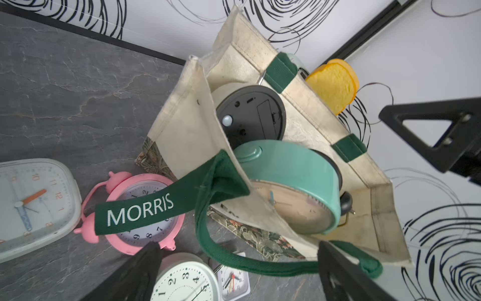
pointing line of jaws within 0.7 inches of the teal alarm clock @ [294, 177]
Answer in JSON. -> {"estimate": false}
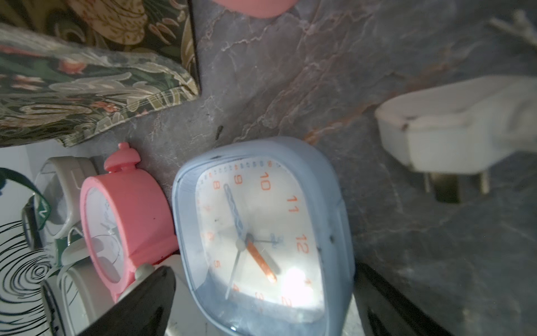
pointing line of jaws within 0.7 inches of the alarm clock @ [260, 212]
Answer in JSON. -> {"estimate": false}
